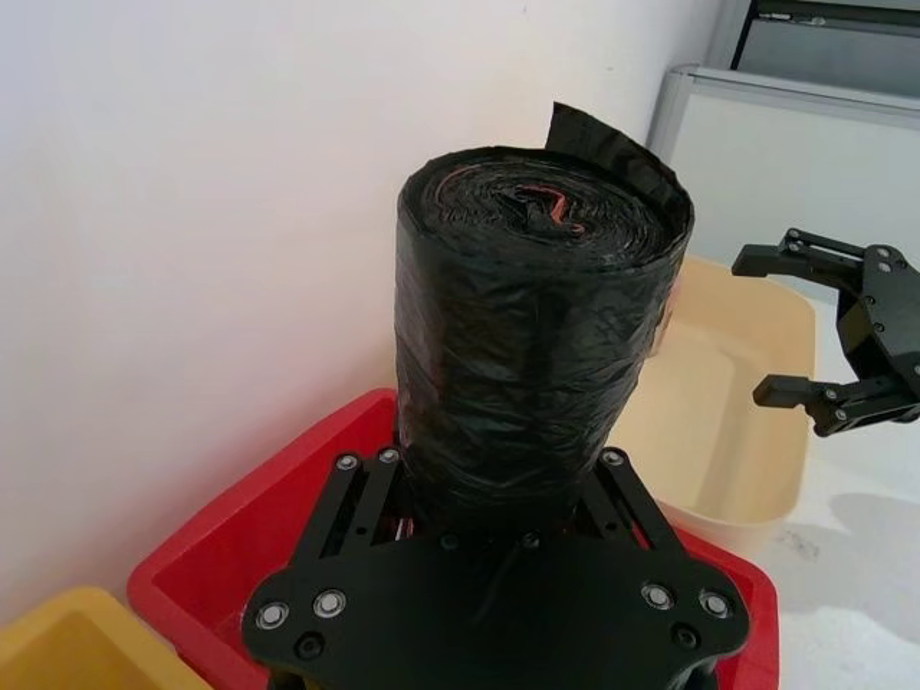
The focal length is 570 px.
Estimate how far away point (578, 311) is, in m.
0.084
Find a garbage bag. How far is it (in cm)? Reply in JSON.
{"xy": [538, 255], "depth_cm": 8.5}
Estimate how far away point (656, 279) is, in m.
0.087
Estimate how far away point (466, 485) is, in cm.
11.5
